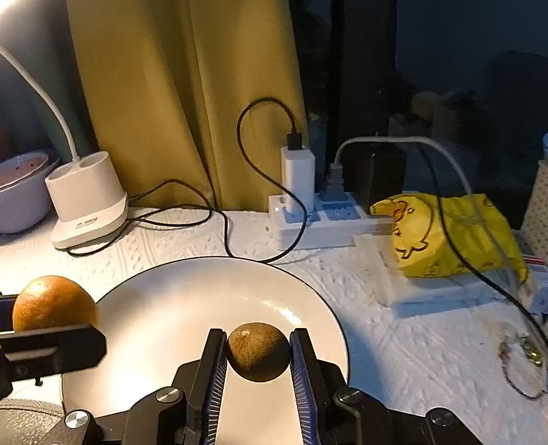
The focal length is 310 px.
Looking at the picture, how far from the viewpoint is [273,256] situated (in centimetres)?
27.8

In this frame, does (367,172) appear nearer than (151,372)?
No

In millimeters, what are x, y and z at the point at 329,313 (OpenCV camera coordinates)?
(36, 57, 188)

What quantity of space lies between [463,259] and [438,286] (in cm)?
3.8

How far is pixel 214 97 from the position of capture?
295mm

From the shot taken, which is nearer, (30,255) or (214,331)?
(214,331)

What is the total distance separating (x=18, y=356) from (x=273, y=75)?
280mm

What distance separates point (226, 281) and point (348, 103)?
248mm

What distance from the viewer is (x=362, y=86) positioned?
0.324 m

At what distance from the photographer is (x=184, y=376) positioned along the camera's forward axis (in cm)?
8.4

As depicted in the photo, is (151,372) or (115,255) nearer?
(151,372)

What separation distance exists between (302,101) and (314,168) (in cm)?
6.8

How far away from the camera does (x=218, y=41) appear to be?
25.7 cm

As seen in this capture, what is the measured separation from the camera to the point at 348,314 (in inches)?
8.76

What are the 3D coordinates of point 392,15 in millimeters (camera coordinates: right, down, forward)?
(136, -240, 274)

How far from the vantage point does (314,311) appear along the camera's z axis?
0.196 m

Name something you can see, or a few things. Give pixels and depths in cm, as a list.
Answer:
- yellow bag (451,235): 20.5 cm
- white plate (162,310): 21.3 cm
- small brown round fruit (259,352): 10.2 cm

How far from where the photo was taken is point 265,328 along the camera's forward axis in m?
0.110
